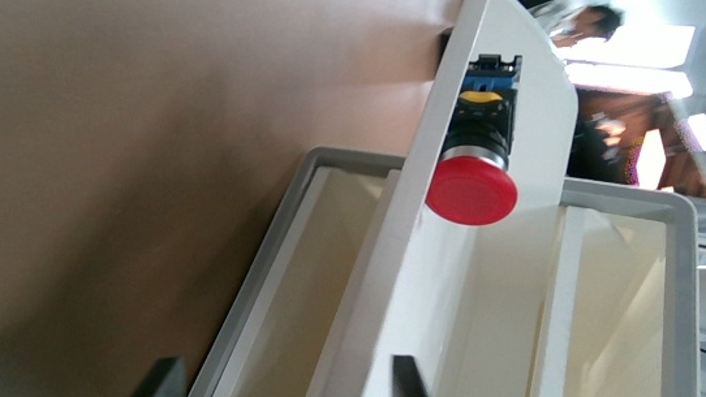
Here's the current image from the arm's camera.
**Question:** With a tolerance of 2 inches, is the gripper pointed at the button at <473, 184>? Yes or no?
**Answer:** no

**Question:** how far away is the button at <473, 184> from the camera in this shot
Answer in inches.
**Answer:** Roughly 8.3 inches.

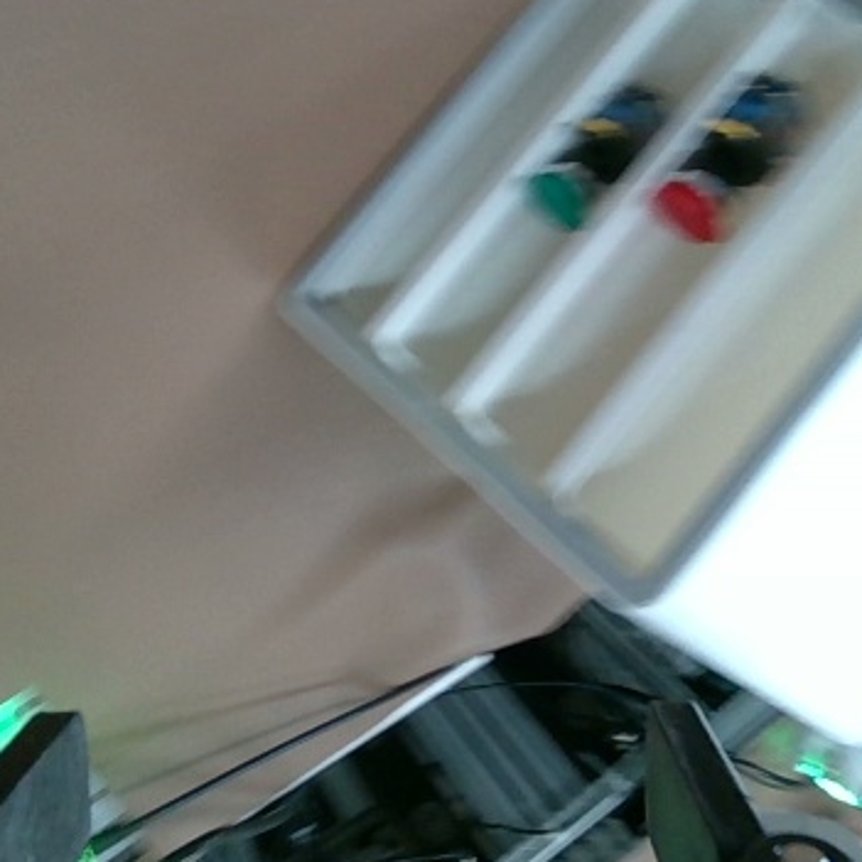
**Question:** how far away is the button at <703, 197> from the camera in this shot
Answer in inches.
**Answer:** Roughly 16.5 inches.

